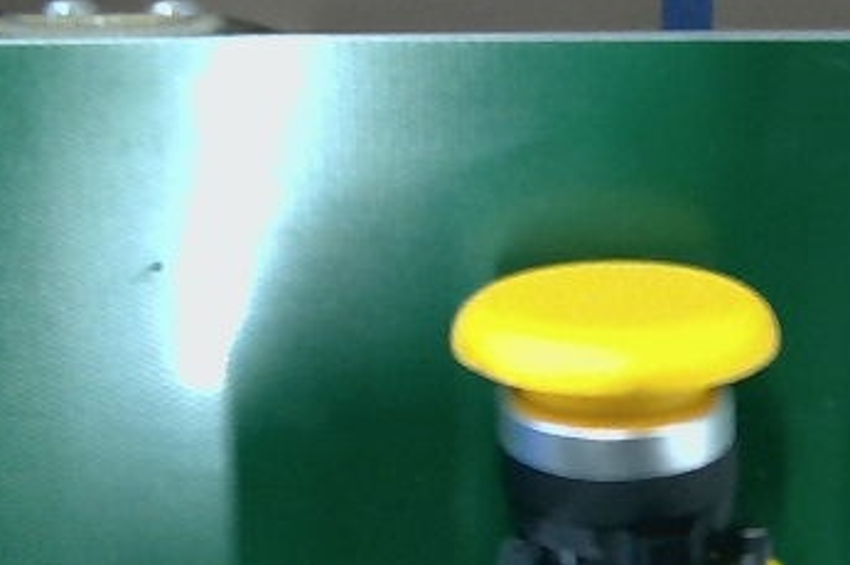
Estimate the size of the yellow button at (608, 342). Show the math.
Real size ≈ 4.1 cm
Opposite edges: (453, 342), (777, 342)
Apparent size = 777 - 453 = 324 px
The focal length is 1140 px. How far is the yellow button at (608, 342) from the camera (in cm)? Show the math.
Distance from the camera = focal length * real size / apparent size = 1140 * 4.1 / 324 = 14.4 cm
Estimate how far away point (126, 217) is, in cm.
15.9
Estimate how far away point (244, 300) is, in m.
0.160
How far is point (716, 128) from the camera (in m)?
0.156
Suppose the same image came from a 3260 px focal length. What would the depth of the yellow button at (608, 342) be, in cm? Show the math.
Distance from the camera = focal length * real size / apparent size = 3260 * 4.1 / 324 = 41.3 cm
